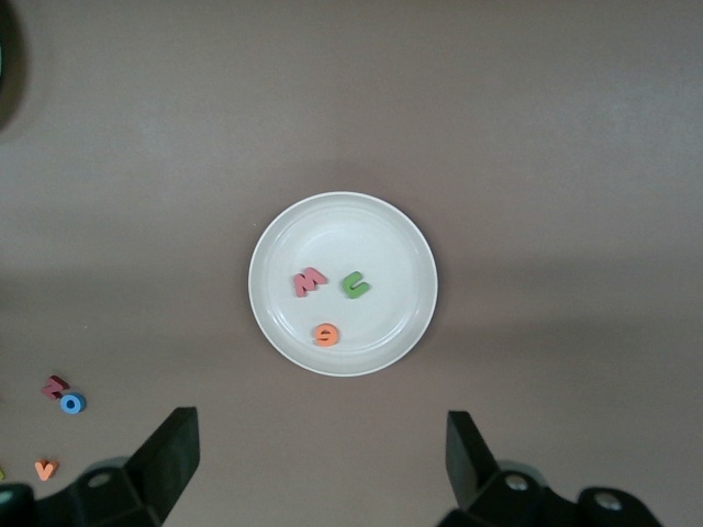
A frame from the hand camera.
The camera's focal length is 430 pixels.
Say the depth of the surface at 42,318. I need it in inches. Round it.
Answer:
20 inches.
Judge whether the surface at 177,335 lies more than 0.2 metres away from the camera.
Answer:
Yes.
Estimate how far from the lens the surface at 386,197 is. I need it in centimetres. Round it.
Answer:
45 centimetres.
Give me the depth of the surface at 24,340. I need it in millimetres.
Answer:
503 millimetres.
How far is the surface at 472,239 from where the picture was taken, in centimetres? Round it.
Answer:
46 centimetres.
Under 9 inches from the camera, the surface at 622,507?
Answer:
Yes.
